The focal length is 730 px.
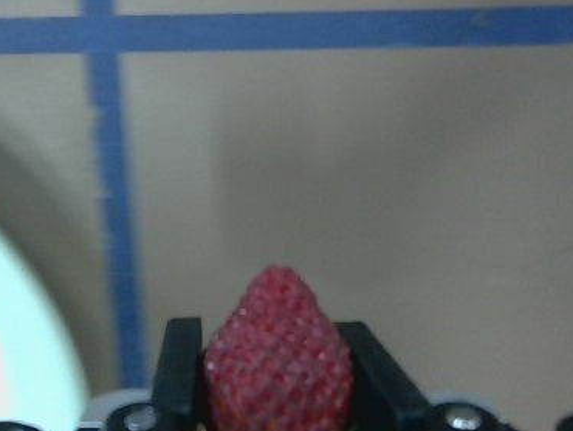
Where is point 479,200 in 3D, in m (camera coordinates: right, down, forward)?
(0.053, -0.004, 0.207)

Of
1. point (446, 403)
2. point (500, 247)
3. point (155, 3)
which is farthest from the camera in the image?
point (500, 247)

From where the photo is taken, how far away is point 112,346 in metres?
0.219

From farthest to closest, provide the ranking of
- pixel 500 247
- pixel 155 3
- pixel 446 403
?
pixel 500 247 > pixel 155 3 > pixel 446 403

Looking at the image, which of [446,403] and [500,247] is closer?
[446,403]

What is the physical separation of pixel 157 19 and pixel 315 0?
0.137 feet

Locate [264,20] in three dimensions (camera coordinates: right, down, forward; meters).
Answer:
(-0.006, -0.051, 0.189)

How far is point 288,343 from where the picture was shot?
126 mm

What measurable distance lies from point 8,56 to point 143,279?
0.242 ft

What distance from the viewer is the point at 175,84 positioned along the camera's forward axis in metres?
0.194

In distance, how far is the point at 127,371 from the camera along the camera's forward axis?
0.221 metres

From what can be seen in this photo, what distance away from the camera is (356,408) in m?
0.127

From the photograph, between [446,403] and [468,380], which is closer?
[446,403]

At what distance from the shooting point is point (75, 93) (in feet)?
0.636

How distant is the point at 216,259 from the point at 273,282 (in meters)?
0.077

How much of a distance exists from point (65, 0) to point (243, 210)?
75mm

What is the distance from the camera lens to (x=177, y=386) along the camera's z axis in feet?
0.401

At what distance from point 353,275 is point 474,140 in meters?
0.050

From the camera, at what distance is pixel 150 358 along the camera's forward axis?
0.723 ft

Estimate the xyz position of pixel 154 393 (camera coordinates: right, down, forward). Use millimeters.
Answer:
(-22, 30, 121)

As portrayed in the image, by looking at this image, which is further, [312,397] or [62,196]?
[62,196]

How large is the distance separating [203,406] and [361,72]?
4.13 inches

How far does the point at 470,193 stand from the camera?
206 millimetres
